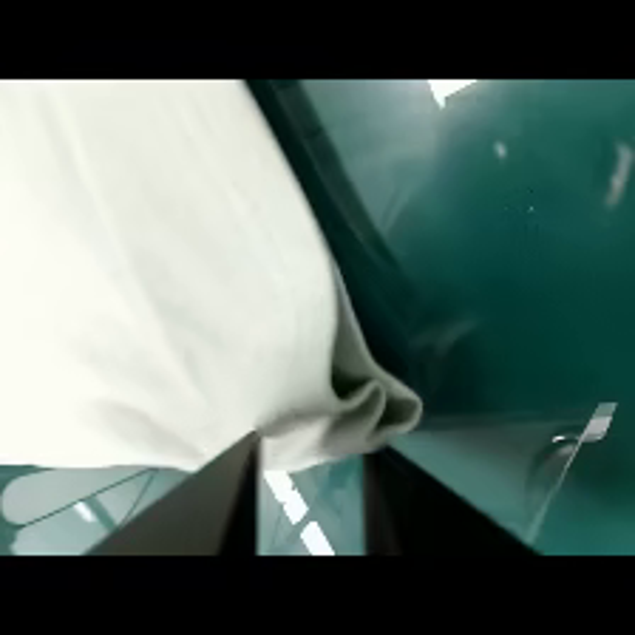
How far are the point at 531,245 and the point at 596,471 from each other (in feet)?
0.207

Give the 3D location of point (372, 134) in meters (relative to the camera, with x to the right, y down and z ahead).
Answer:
(0.022, -0.049, 0.145)

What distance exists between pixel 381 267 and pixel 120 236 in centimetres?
7.3

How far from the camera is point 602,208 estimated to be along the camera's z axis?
0.432 ft

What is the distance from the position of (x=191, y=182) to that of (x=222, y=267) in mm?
24

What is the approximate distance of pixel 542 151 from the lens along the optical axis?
0.429 feet

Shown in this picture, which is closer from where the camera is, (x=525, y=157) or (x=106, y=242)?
(x=525, y=157)

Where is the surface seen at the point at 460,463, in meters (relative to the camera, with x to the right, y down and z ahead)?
(0.052, 0.031, 0.182)

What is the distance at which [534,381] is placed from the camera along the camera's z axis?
0.158 m

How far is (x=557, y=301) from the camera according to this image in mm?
146

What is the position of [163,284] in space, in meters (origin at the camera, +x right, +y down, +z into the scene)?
(-0.032, -0.019, 0.183)

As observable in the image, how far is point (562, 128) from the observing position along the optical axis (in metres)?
0.127

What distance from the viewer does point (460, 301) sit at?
0.157 meters

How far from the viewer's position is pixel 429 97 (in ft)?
0.443

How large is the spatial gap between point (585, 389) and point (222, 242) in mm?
96

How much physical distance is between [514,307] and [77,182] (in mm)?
118

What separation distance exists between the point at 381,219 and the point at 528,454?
7.3 centimetres

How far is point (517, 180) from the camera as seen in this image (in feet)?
0.446

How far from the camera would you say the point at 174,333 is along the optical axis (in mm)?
190
